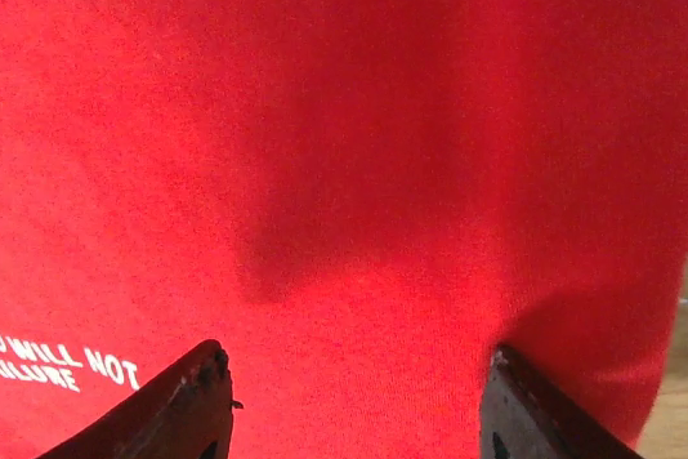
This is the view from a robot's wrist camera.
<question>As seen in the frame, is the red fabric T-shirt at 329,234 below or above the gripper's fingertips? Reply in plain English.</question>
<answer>The red fabric T-shirt at 329,234 appears above the gripper's fingertips in the frame.</answer>
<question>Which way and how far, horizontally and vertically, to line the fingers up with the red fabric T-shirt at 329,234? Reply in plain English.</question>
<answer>Approximately 0.5 cm left and 2.8 cm up.</answer>
